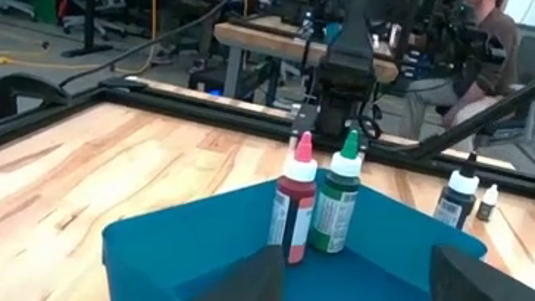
Answer left or right: which side of the white cap at pixel column 463, row 182 is the hand on in the photo?

left

In the picture, is the white cap at pixel column 463, row 182 further left or further right than the bottle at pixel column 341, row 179?

right

